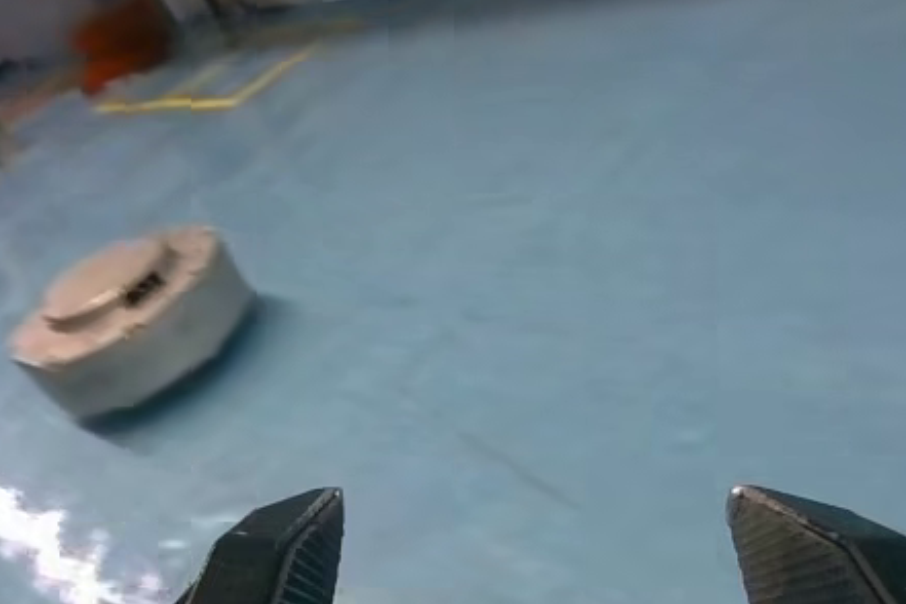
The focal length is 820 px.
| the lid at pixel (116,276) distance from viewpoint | 324 mm. |
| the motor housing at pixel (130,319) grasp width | 92 mm. |
